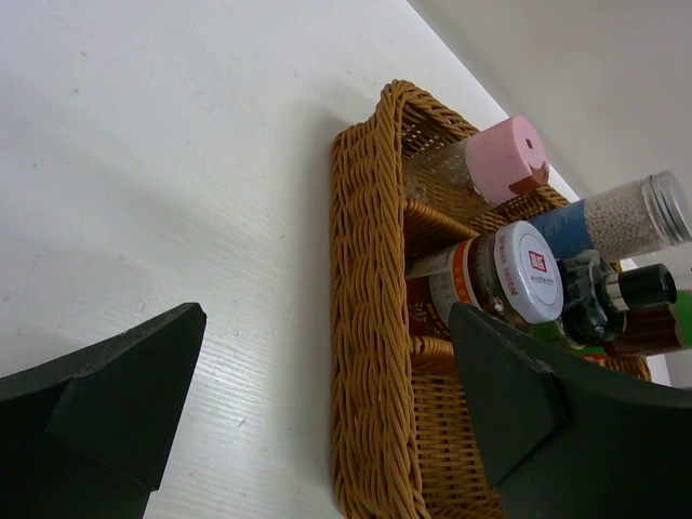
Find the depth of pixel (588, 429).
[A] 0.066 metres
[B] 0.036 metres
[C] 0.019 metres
[A] 0.066 metres
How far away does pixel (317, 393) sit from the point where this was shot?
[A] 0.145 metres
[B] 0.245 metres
[B] 0.245 metres
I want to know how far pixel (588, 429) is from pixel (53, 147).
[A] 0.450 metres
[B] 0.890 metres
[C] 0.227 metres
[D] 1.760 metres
[C] 0.227 metres
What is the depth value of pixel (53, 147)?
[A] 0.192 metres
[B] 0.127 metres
[A] 0.192 metres
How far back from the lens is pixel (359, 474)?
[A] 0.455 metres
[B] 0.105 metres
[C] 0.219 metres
[C] 0.219 metres
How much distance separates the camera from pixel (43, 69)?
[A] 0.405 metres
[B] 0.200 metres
[B] 0.200 metres
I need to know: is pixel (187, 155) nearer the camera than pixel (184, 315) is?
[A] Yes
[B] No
[B] No
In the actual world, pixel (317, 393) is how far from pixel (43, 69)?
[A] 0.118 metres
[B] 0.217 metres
[B] 0.217 metres
